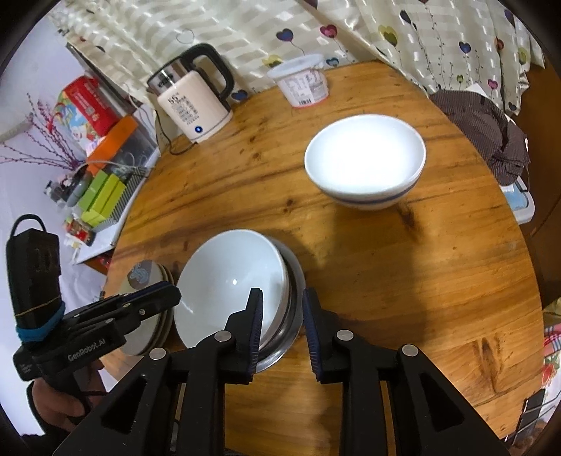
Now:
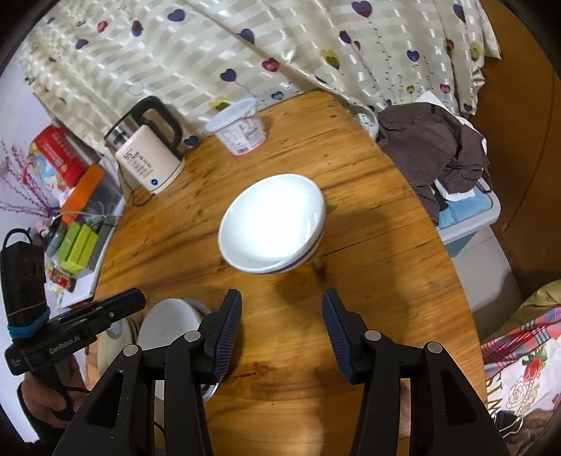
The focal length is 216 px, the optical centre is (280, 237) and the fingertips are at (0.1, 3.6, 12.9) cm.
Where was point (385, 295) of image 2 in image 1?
[469, 248]
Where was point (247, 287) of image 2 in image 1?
[323, 228]
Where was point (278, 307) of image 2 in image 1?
[362, 251]
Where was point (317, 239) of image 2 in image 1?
[413, 181]
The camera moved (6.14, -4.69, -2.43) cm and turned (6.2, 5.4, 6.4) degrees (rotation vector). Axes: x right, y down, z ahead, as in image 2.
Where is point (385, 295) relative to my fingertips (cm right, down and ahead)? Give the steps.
Match in image 1: (469, 248)
Lens distortion: too large to triangulate
Depth by eye: about 17.7 cm
Right of the camera: about 9.8 cm
Down from the camera: about 5.3 cm
From the fingertips = (right, down, depth) - fingertips = (9.8, 5.3, 17.7) - (0.1, 3.6, 12.9) = (9.7, 1.7, 4.8) cm
Would closing now pinch that exact spot? no
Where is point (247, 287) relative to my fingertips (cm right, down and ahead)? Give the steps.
Match in image 1: (323, 228)
Lens distortion: small
Corrected for the turn = (323, 228) rotated by (-6.2, -5.4, -6.4) degrees = (302, 248)
Shift in x = 302 - 247 = 55 px
Pixels from centre = 302 - 280 = 22 px
Depth = (focal length * move right - pixels from centre * move ahead) / shift = (216 * 6.14 - 22 * (-2.43)) / 55 = (1326.24 - (-53.46)) / 55 = 1379.7 / 55 = 25.1 cm
Right of the camera = (x - centre x) * depth / focal length = (247 - 280) * 25.1 / 216 = -3.8 cm
Down from the camera = (y - centre y) * depth / focal length = (287 - 237) * 25.1 / 216 = 5.8 cm
From the fingertips = (right, down, depth) - fingertips = (-3.8, 5.8, 25.1) - (0.1, 3.6, 12.9) = (-3.9, 2.2, 12.2) cm
Would closing now pinch that exact spot? no
